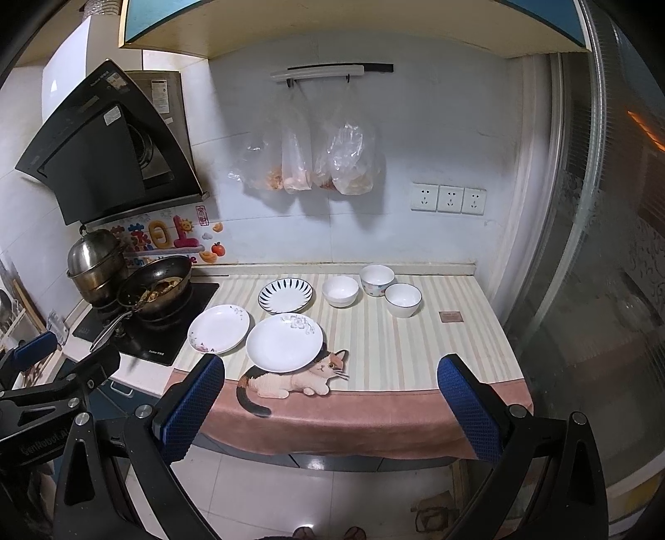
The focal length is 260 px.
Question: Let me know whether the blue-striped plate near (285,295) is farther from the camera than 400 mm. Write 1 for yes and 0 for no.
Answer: 1

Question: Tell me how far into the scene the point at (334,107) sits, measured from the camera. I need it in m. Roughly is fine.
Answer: 0.59

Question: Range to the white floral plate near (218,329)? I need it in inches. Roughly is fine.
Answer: 30

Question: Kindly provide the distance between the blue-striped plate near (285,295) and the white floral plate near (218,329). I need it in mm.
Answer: 255

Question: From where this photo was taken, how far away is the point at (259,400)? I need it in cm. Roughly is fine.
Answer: 56

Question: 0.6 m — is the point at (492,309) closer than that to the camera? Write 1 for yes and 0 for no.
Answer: 0

